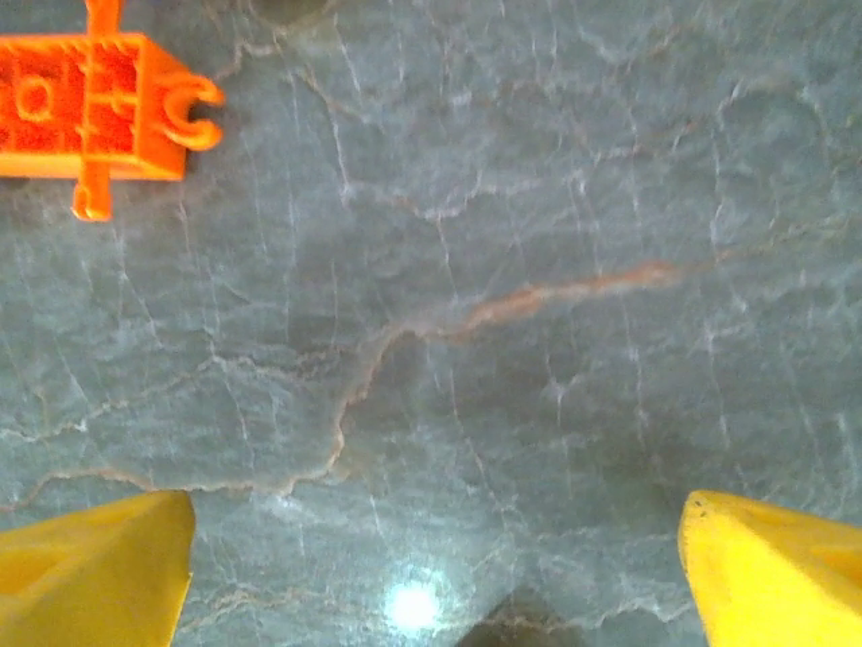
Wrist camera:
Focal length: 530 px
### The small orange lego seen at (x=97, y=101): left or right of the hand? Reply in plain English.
Confirmed: left.

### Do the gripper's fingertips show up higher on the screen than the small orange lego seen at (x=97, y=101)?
No.

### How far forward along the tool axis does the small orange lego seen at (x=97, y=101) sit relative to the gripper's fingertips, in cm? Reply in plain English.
Something like 8cm.

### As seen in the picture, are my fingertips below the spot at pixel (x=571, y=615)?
No.

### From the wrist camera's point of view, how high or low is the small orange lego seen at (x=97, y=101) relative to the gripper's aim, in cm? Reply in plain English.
Jog 6cm up.

